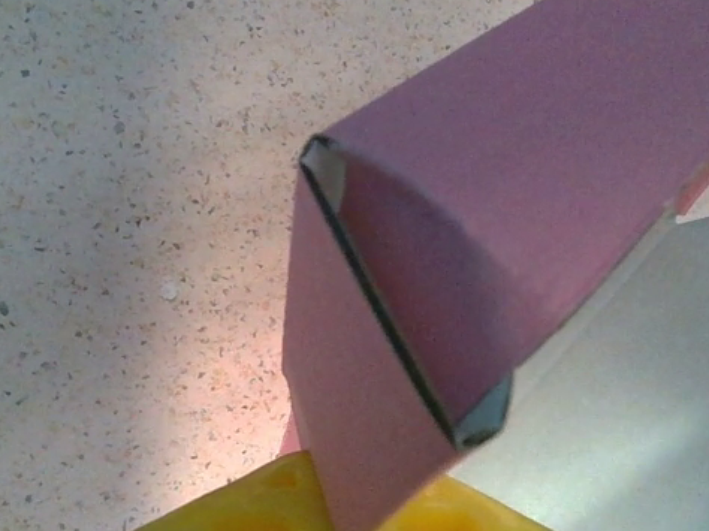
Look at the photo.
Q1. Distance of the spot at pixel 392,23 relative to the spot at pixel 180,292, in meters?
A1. 0.173m.

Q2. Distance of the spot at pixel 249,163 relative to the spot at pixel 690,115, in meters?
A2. 0.221m.

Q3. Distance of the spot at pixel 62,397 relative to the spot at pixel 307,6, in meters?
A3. 0.206m.

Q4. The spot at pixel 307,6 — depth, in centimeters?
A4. 27.6cm.

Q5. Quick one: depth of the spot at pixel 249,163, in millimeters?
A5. 266mm.

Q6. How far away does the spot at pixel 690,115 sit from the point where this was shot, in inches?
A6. 2.6in.

